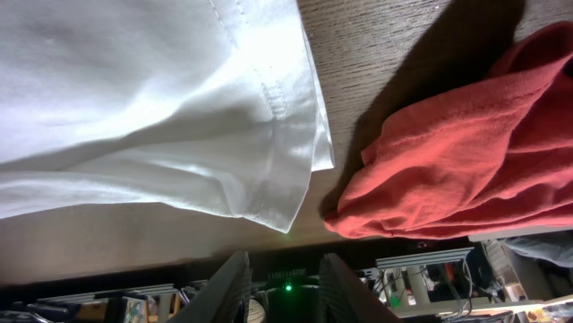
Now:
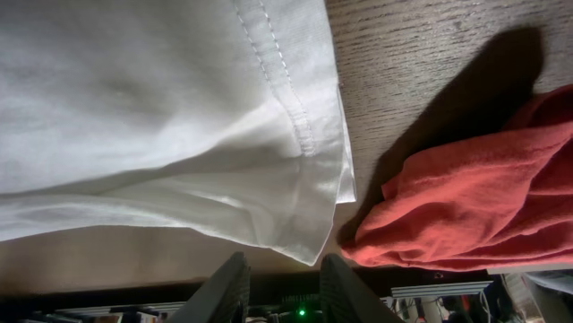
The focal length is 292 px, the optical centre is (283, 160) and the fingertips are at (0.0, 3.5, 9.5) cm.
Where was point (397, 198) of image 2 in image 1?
[376, 163]
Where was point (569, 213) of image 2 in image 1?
[548, 169]
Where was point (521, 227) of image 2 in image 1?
[500, 187]
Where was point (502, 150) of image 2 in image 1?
[482, 100]
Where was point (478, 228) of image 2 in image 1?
[458, 191]
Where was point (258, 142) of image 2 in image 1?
[224, 104]
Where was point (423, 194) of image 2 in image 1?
[402, 156]
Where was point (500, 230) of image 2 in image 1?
[480, 191]
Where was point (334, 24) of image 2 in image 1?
out of view
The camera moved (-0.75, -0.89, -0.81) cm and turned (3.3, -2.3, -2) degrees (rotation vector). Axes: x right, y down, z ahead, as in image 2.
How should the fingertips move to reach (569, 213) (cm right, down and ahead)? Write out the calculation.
Match in image 1: (548, 169)
Lens distortion: small
Corrected for the turn = (548, 169) rotated by (-3.3, 2.3, 2) degrees = (571, 196)
Parallax in y = 196 - 213 = -17 px
Pixels from centre = 196 - 160 = 36 px
Depth = (focal length * move down - pixels from centre * move ahead) / parallax = (292 * (-0.89) - 36 * (-0.81)) / (-17) = (-259.88 - (-29.16)) / (-17) = -230.72 / (-17) = 13.6 cm
Right of the camera ~ 13.5 cm
Down from the camera ~ 2.5 cm
Offset = (right, down, depth) - fingertips = (13.5, 2.5, 13.6) - (0.0, 3.5, 9.5) = (13.5, -1.0, 4.1) cm
Between the fingers? no
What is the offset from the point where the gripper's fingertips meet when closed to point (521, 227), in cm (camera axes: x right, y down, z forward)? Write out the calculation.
Match in image 1: (500, 187)
Lens distortion: small
Corrected for the turn = (500, 187) rotated by (-3.3, 2.3, 2) degrees = (519, 213)
Parallax in y = 213 - 227 = -14 px
Pixels from centre = 213 - 160 = 53 px
Depth = (focal length * move down - pixels from centre * move ahead) / parallax = (292 * (-0.89) - 53 * (-0.81)) / (-14) = (-259.88 - (-42.93)) / (-14) = -216.95 / (-14) = 15.5 cm
Right of the camera ~ 12.8 cm
Down from the camera ~ 3.6 cm
Offset = (right, down, depth) - fingertips = (12.8, 3.6, 15.5) - (0.0, 3.5, 9.5) = (12.8, 0.1, 6.0) cm
Between the fingers? no
